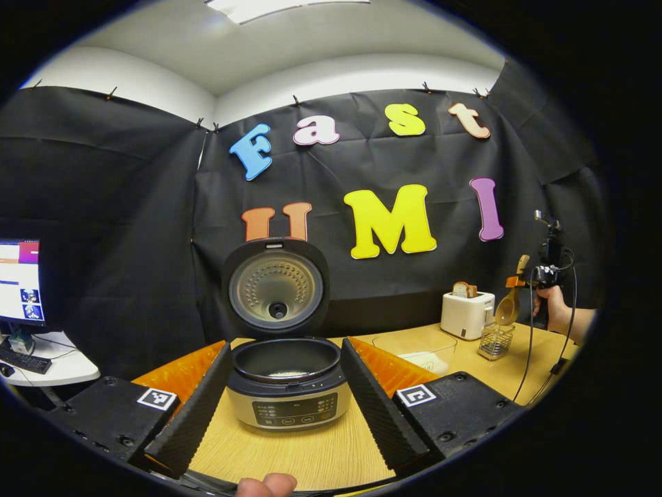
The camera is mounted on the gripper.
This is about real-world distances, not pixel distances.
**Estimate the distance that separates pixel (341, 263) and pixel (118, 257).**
Just about 901 millimetres.

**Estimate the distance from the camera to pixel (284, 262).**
Somewhere near 406 millimetres.

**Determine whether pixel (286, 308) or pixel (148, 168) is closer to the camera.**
Pixel (286, 308) is nearer.

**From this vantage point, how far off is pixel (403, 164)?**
The depth is 788 millimetres.

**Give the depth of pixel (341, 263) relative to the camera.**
Depth: 802 millimetres.

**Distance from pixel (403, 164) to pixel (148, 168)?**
Approximately 1122 millimetres.

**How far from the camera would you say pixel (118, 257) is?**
Estimated at 550 millimetres.

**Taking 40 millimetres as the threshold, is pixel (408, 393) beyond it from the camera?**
yep

